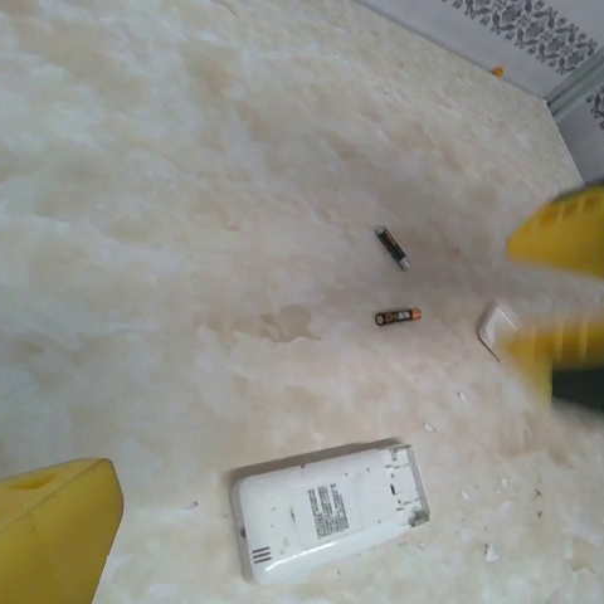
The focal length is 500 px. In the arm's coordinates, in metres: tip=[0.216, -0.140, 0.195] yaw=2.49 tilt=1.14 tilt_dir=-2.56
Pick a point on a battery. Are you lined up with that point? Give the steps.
Battery: at (380, 232)
Going straight down, the gripper lands at: (121, 561)
Gap right in the image ~ 0.141 m
Gap up in the image ~ 0.261 m
Image right, in the arm's axes = (cos(yaw), sin(yaw)) = (cos(2.49), sin(2.49)) = (-0.795, 0.606)
Image up, in the arm's axes = (-sin(yaw), cos(yaw)) = (-0.606, -0.795)
Move = gap right * image right + gap up * image up = 0.141 * (-0.795, 0.606) + 0.261 * (-0.606, -0.795) = (-0.270, -0.122) m
Target = tip + move = (0.216, -0.140) + (-0.270, -0.122) = (-0.054, -0.262) m
Length of the move = sqrt((-0.270)**2 + (-0.122)**2) = 0.296 m
Lined up (within 0.02 m)? 0.296 >= 0.02, so no
